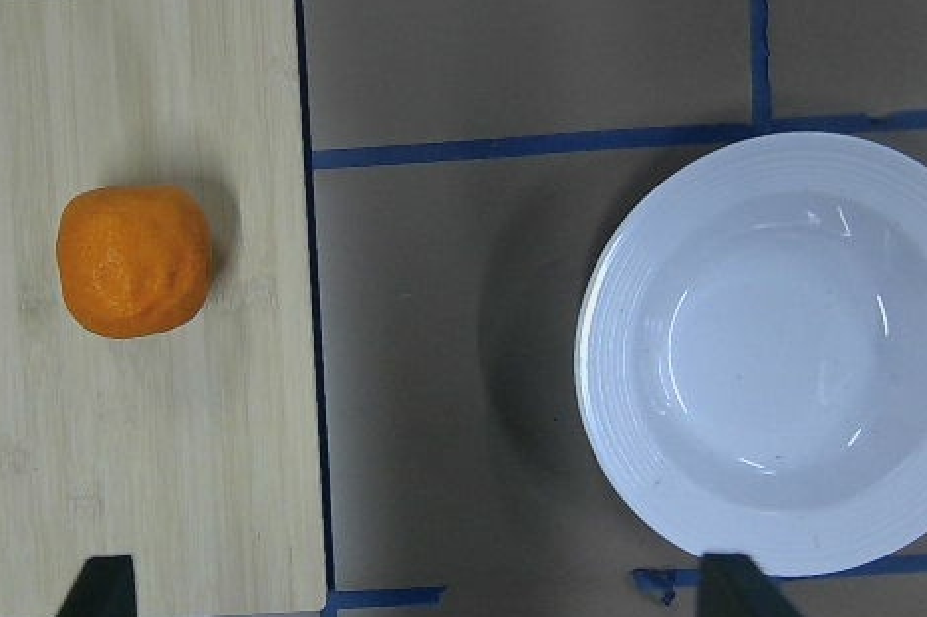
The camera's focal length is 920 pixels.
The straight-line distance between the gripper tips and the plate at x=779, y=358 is 395 mm.
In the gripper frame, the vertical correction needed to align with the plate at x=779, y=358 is 35 mm down.
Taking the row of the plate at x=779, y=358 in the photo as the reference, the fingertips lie below it.
